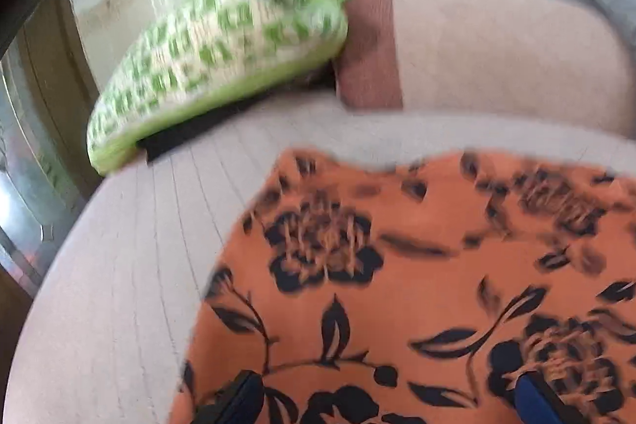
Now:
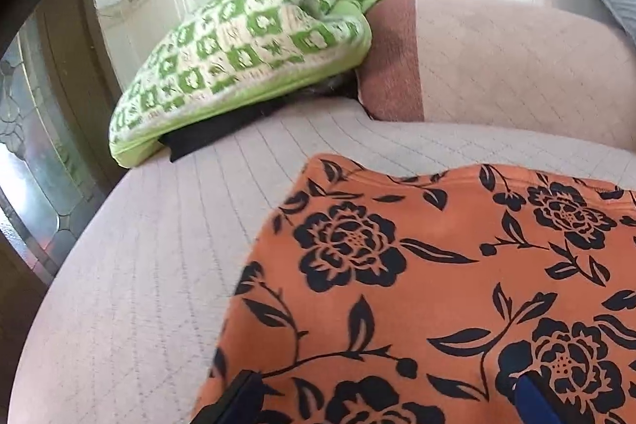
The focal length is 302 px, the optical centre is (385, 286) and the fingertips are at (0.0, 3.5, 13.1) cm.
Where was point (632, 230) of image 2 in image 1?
[623, 217]
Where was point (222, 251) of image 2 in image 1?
[196, 256]
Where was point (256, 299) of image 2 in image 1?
[226, 306]
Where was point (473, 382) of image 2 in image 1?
[460, 388]
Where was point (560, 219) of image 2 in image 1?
[547, 208]
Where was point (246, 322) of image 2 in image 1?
[215, 331]
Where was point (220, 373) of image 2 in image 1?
[188, 388]
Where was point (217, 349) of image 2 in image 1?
[186, 361]
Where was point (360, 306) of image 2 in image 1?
[334, 309]
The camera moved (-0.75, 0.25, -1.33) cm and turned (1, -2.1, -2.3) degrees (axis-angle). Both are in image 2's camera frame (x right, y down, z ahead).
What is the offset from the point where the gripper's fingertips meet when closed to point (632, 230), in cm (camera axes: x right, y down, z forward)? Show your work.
Match in image 1: (623, 217)
Lens distortion: too large to triangulate
Estimated depth: about 18.5 cm
Right of the camera: about 20.5 cm
Down from the camera: about -4.6 cm
From the fingertips = (right, down, depth) - fingertips = (20.5, -4.6, 18.5) - (0.0, 3.5, 13.1) = (20.5, -8.1, 5.4) cm
Is that point where the fingertips would close? no
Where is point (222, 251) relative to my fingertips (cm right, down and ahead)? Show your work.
Match in image 1: (196, 256)
Lens distortion: too large to triangulate
Estimated depth: about 25.3 cm
Right of the camera: about -15.3 cm
Down from the camera: about -3.3 cm
From the fingertips = (right, down, depth) - fingertips = (-15.3, -3.3, 25.3) - (0.0, 3.5, 13.1) = (-15.3, -6.8, 12.2) cm
Is that point where the fingertips would close? no
